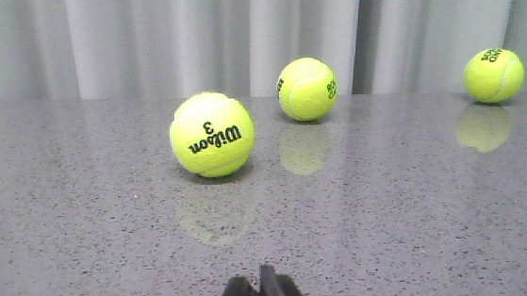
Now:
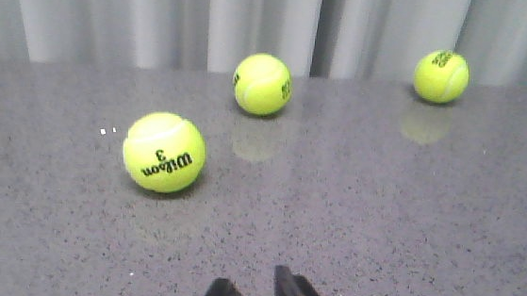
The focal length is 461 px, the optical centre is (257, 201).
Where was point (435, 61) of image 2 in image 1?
[484, 58]
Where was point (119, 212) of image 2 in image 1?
[167, 195]
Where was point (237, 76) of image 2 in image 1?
[280, 81]
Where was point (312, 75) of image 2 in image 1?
[355, 94]
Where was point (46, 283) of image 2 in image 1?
[92, 250]
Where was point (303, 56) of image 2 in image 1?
[344, 73]
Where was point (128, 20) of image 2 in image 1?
[172, 50]
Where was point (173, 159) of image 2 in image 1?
[222, 132]
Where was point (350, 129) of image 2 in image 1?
[403, 126]
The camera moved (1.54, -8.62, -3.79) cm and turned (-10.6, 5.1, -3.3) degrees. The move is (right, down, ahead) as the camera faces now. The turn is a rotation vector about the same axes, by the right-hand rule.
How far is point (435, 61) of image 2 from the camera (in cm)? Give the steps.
Match in image 1: (484, 58)
Lens distortion: small
Without the rotation = (484, 58) rotated by (10.6, -5.1, 3.3) degrees = (460, -21)
Disparity in y = -21 - 61 = -82 px
Pixels from centre = -21 - 201 = -222 px
Depth = (focal length · move down - pixels from centre · move ahead) / disparity = (461 · (-8.62) - (-222) · (-3.79)) / (-82) = (-3973.82 - 841.38) / (-82) = -4815.2 / (-82) = 58.7 cm
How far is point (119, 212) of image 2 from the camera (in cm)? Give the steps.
Match in image 1: (167, 195)
Lens distortion: small
Without the rotation = (167, 195) rotated by (10.6, -5.1, 3.3) degrees = (124, 101)
Disparity in y = 101 - 212 = -111 px
Pixels from centre = 101 - 201 = -100 px
Depth = (focal length · move down - pixels from centre · move ahead) / disparity = (461 · (-8.62) - (-100) · (-3.79)) / (-111) = (-3973.82 - 379) / (-111) = -4352.82 / (-111) = 39.2 cm
